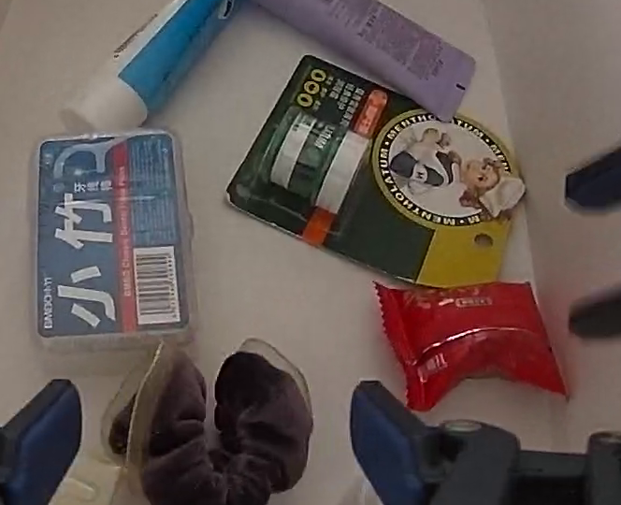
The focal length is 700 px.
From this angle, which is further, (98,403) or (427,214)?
(427,214)

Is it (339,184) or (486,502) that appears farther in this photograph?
(339,184)

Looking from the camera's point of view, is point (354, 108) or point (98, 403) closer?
point (98, 403)

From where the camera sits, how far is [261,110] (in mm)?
293

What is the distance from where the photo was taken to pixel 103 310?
21.4 centimetres

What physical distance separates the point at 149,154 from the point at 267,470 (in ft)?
0.383

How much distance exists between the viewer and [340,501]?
0.229 m

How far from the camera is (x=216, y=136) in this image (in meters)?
0.284

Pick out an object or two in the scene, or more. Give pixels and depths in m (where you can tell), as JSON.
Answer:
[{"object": "blue toothpaste tube", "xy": [195, 13], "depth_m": 0.273}, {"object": "brown scrunchie", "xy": [223, 462], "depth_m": 0.203}, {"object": "blue floss case", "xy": [116, 238], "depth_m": 0.225}, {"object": "red snack packet", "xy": [476, 345], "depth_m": 0.232}, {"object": "purple tube", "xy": [364, 18], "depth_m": 0.300}, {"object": "green carded balm", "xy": [373, 172]}]

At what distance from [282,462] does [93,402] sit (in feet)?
0.232

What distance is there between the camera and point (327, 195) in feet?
0.847

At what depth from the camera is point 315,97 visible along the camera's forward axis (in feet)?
0.988

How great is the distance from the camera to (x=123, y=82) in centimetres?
25.5

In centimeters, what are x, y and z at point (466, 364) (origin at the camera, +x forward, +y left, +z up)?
(23.3, -5.4, -3.8)

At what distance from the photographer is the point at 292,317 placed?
25.6cm

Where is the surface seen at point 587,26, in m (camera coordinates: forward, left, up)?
(0.239, -0.107, 0.083)

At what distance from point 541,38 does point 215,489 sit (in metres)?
0.223

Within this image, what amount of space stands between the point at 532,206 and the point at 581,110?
0.174 ft
